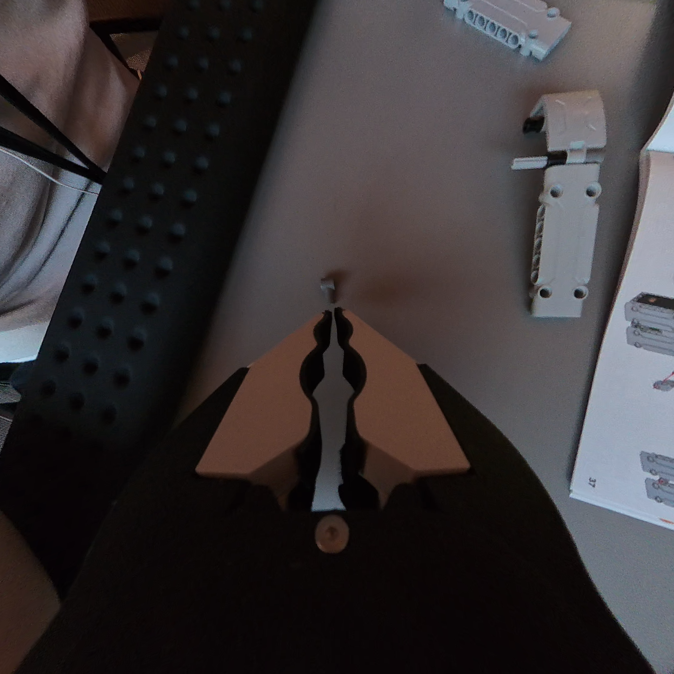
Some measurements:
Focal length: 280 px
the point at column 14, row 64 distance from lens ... 17.5 centimeters
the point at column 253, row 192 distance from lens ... 18.3 centimeters
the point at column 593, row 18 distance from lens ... 16.6 centimeters
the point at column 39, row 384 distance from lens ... 16.7 centimeters
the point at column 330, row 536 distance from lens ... 5.3 centimeters
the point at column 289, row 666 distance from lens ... 3.7 centimeters
